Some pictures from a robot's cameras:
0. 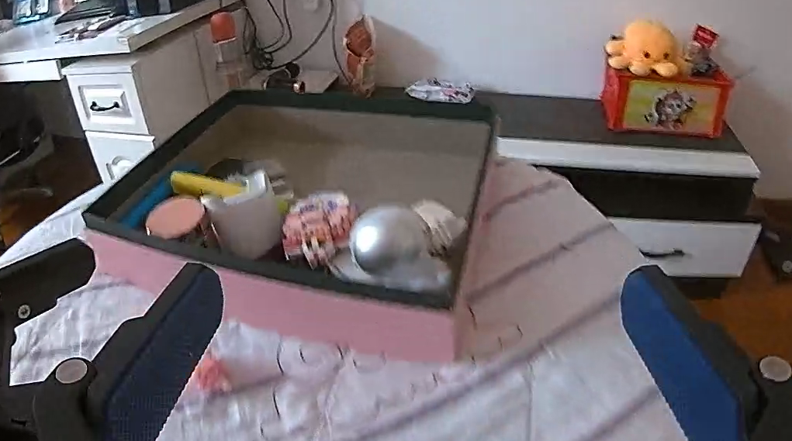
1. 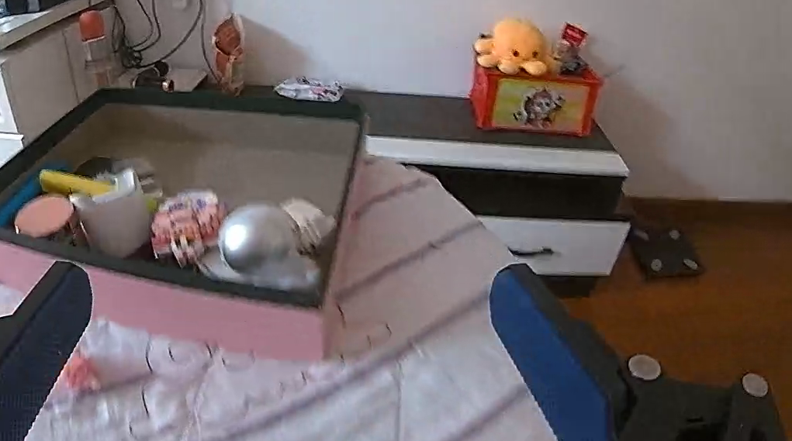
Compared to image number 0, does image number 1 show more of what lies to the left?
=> no
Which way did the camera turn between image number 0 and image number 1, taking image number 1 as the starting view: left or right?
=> left
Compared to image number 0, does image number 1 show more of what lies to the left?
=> no
